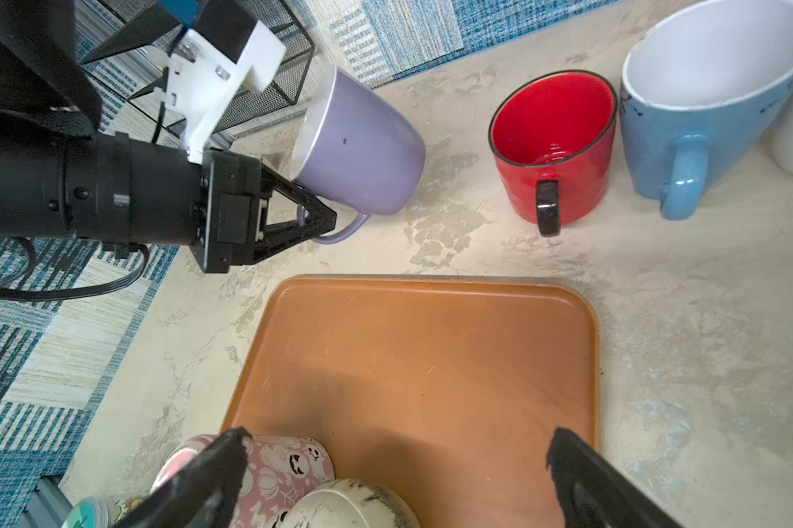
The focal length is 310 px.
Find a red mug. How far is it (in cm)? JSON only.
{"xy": [553, 124], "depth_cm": 27.8}
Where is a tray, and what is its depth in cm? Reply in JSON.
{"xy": [432, 378], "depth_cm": 28.2}
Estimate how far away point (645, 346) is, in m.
0.221
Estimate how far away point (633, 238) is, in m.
0.252
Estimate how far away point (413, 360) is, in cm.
29.8
